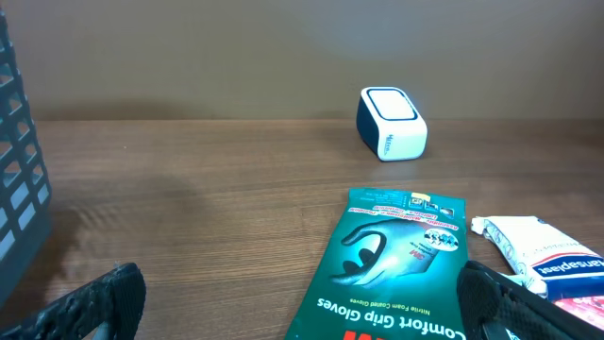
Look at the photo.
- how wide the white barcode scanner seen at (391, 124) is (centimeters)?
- 11.4 cm
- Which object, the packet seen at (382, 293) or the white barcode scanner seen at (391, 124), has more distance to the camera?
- the white barcode scanner
